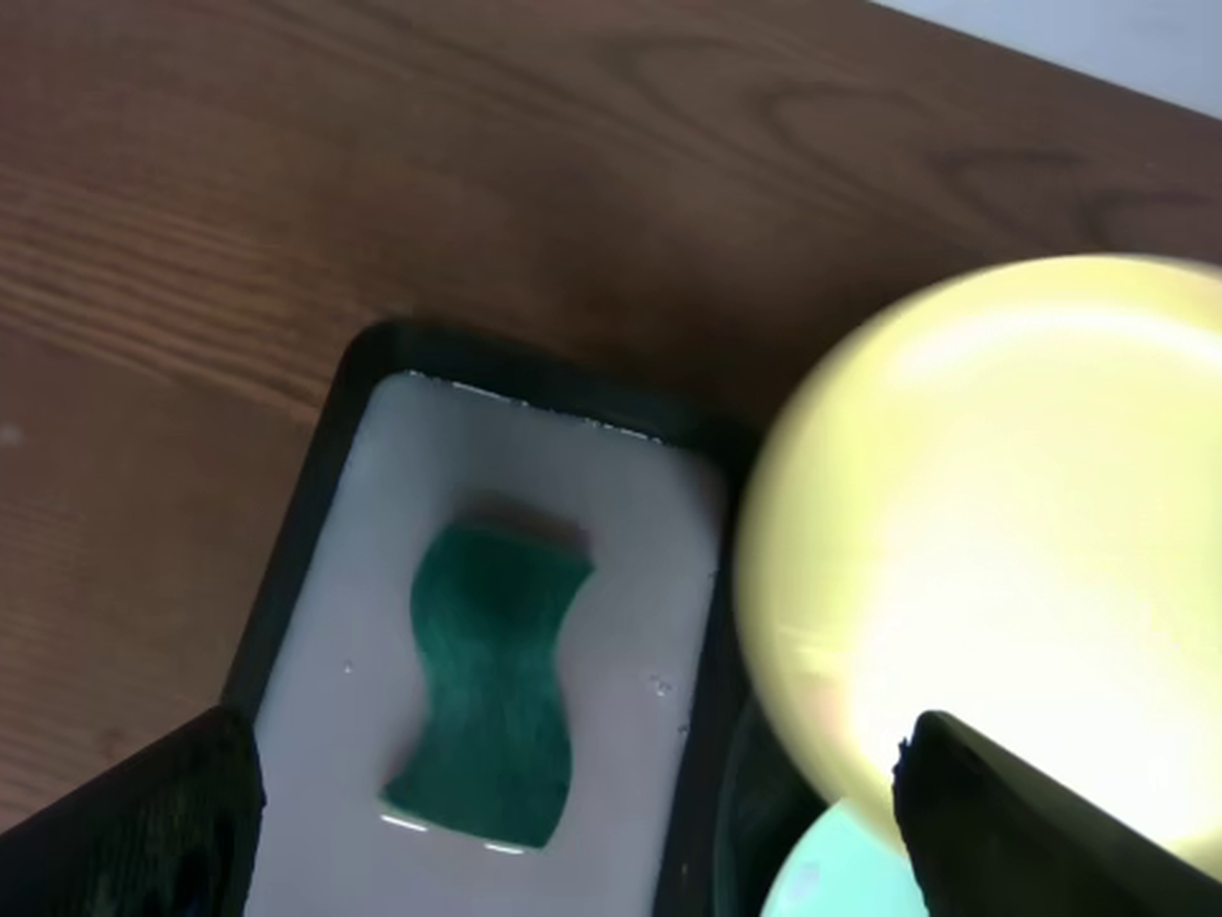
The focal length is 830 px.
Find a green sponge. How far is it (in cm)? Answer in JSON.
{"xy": [482, 785], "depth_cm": 30.5}
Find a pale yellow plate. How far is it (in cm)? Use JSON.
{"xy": [1065, 546], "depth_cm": 24.0}
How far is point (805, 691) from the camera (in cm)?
24.0
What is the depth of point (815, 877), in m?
0.337
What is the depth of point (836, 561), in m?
0.242
